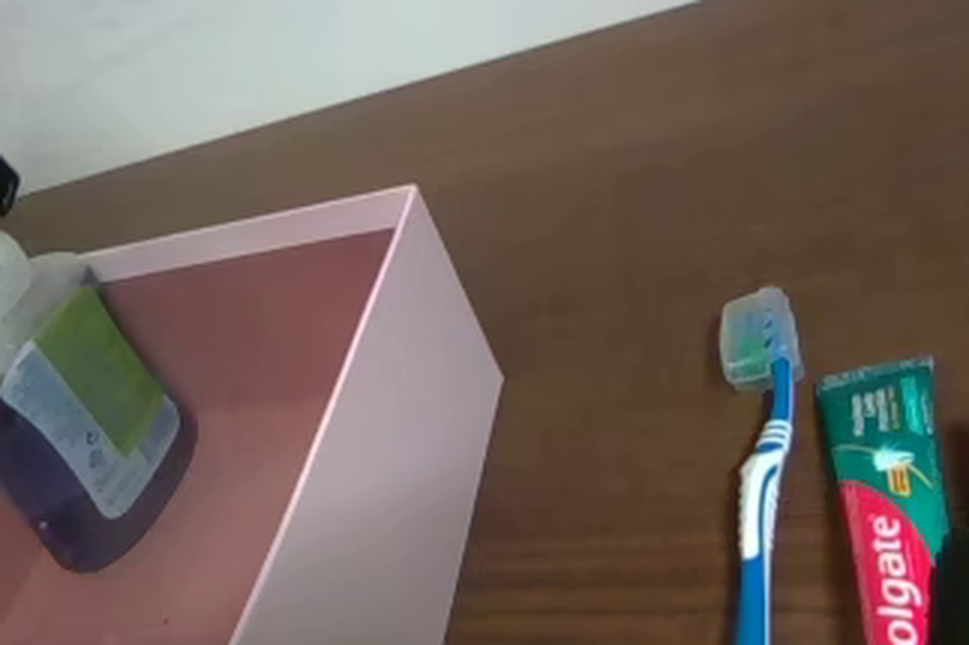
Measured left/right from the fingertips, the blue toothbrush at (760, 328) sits 126 millimetres to the right.
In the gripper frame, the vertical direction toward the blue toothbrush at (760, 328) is down.
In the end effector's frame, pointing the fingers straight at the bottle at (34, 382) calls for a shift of 124 millimetres to the left and 114 millimetres down.
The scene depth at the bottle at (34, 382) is 343 millimetres.
